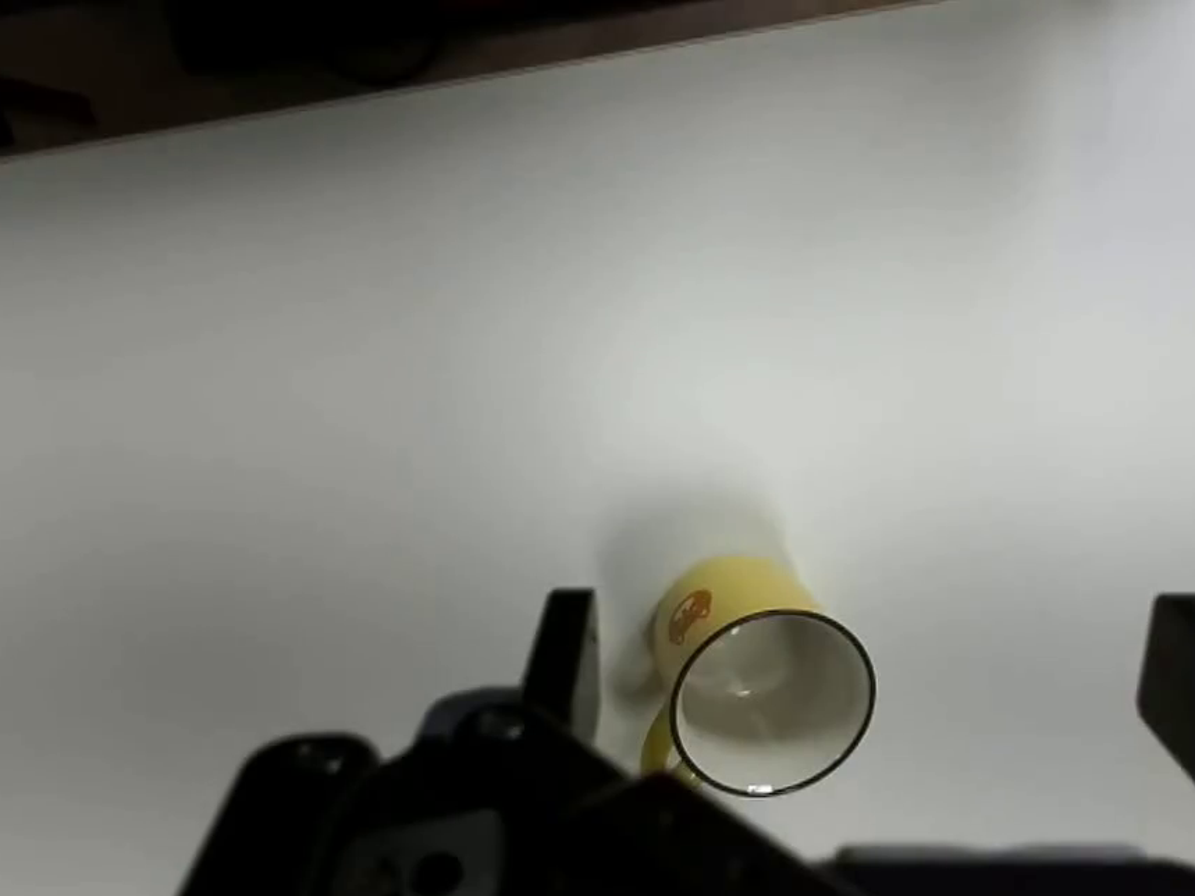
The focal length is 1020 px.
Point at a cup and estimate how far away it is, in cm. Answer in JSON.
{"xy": [764, 665], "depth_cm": 54.6}
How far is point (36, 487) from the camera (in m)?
0.457
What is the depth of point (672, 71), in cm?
45.2
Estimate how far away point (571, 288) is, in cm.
47.3
